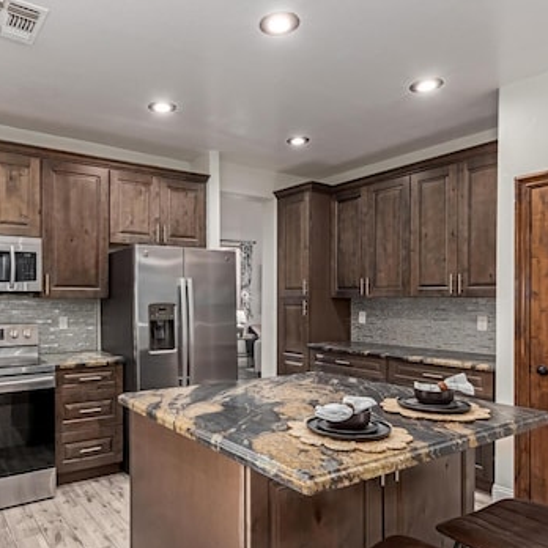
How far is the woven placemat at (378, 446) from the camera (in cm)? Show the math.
Edge pixels: (288, 433), (412, 442)
Physical size ≈ 36.6 cm
Size in the image = sqrt((412 - 288)^2 + (442 - 433)^2) = 124 px
Focal length ≈ 490 px
Distance from the camera = focal length * physical size / size in the image = 490 * 36.6 / 124 = 144.6 cm
